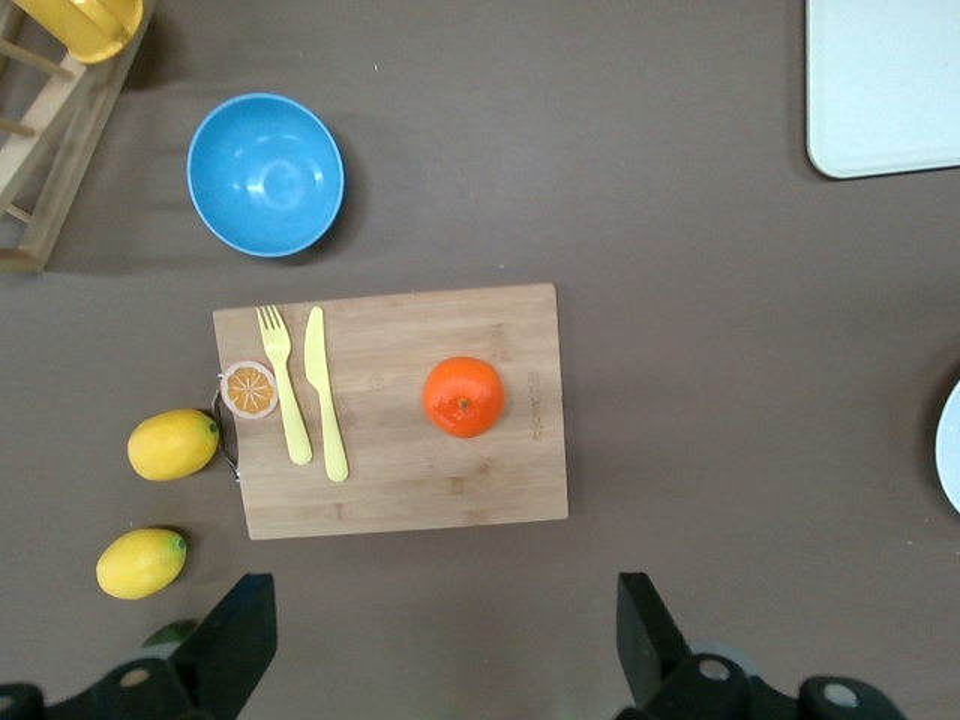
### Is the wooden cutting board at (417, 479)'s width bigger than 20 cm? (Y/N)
Y.

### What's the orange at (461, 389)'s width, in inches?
Best guess: 2.8 in.

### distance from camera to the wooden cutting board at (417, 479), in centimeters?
Maybe 58.6 cm.

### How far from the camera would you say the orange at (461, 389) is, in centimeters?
51.4 cm or so.

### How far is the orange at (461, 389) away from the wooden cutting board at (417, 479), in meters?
About 0.127 m apart.

